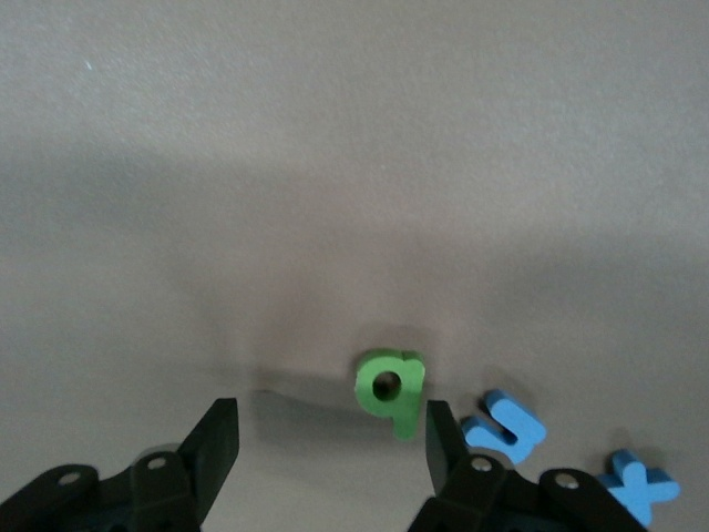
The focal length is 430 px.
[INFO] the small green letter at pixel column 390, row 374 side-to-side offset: 2.2 cm to the right
